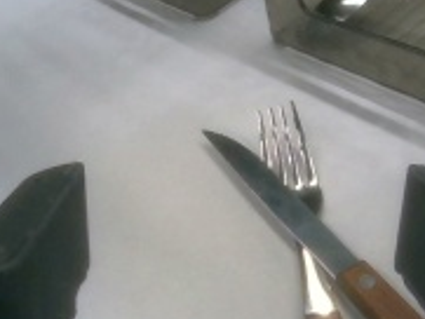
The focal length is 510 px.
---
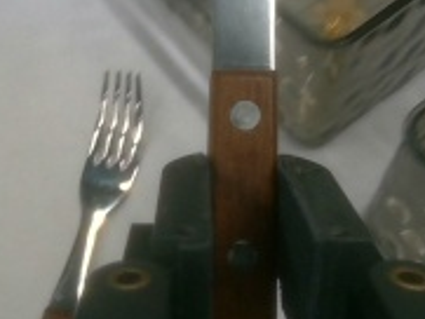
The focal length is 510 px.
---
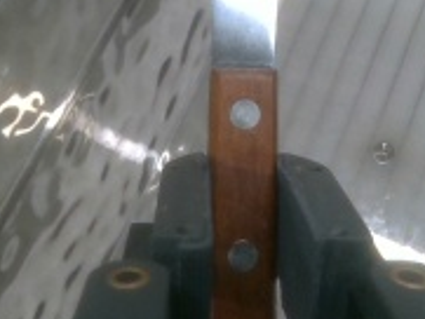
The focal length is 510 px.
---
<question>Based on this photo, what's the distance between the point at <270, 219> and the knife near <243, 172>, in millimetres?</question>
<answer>9 mm</answer>
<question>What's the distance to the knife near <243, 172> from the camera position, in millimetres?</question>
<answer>85 mm</answer>
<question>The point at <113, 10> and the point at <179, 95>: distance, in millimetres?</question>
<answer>42 mm</answer>
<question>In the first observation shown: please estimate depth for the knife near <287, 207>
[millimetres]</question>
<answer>222 mm</answer>
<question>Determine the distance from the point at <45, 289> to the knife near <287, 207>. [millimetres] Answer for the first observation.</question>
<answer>158 mm</answer>
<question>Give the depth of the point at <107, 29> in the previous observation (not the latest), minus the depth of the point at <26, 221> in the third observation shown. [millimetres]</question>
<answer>77 mm</answer>
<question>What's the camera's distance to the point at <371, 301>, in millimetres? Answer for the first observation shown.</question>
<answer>181 mm</answer>
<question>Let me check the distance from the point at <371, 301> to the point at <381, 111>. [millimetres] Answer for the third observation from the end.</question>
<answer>111 mm</answer>
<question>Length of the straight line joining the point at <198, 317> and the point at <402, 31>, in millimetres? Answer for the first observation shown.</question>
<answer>195 mm</answer>
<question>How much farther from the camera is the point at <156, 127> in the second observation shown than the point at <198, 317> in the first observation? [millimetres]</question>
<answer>32 mm</answer>
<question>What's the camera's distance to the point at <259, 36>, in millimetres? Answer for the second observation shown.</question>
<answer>92 mm</answer>
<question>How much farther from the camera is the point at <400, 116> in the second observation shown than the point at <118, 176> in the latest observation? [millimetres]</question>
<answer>36 mm</answer>
